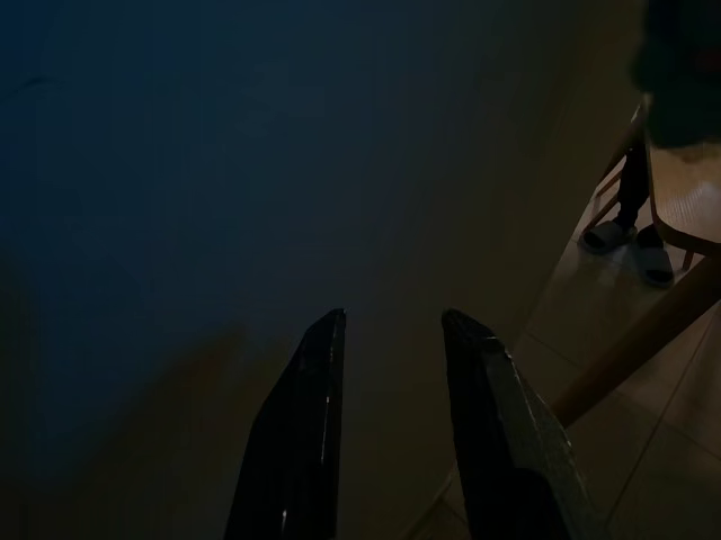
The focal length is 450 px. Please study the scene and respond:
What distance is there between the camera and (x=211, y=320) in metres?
0.115

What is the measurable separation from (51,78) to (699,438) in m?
1.349

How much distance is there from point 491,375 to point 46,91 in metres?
0.086

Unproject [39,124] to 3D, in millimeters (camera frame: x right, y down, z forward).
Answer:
(-52, -24, 73)

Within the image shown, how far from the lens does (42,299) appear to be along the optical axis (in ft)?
0.273

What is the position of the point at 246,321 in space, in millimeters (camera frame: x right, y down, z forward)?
(-32, 14, 125)

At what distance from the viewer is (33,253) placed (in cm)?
7.9

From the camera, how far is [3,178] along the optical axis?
72mm

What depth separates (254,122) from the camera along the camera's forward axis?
10.4 centimetres

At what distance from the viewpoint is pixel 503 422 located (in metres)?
0.070

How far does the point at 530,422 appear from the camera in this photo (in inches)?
2.90

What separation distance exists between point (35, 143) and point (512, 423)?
0.090m

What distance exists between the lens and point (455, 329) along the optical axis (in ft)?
0.314

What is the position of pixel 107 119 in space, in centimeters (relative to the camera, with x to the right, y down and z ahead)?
(-4.5, -2.7, 8.0)

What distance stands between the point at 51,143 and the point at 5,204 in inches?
0.49

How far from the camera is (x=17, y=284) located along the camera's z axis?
3.12 inches
